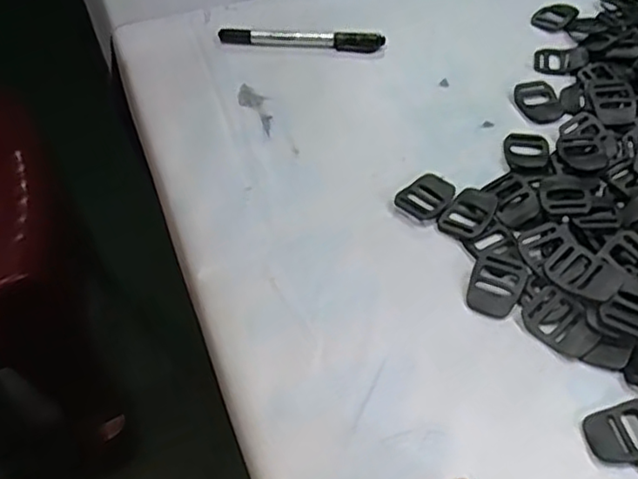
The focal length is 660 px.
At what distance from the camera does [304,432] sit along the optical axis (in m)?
0.325

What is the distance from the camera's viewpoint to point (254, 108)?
0.486 m

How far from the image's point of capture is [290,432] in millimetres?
326

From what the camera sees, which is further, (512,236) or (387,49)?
(387,49)

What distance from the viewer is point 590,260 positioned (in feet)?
1.203

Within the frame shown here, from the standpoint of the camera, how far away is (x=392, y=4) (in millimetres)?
571

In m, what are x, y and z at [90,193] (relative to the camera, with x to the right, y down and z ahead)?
(-0.417, -0.083, 1.197)

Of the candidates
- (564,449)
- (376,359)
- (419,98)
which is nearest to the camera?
(564,449)

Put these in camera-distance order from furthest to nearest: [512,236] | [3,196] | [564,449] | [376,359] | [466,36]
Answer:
[3,196], [466,36], [512,236], [376,359], [564,449]

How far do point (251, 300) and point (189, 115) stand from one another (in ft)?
0.587

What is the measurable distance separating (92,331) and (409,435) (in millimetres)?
1150

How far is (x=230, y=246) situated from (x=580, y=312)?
8.11 inches

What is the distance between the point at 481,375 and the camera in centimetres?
34.3

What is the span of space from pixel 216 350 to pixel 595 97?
0.321m

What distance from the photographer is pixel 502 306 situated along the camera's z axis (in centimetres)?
36.7

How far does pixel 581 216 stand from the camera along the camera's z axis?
1.275ft

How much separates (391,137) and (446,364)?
182mm

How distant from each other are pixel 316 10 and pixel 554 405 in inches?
15.39

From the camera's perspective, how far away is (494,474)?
311 mm

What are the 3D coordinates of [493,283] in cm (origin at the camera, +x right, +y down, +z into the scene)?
(9.9, 2.5, 37.4)

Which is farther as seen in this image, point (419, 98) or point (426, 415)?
point (419, 98)

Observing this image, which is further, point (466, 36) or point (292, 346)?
point (466, 36)

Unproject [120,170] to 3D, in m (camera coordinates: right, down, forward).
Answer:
(-0.361, -0.126, 1.193)
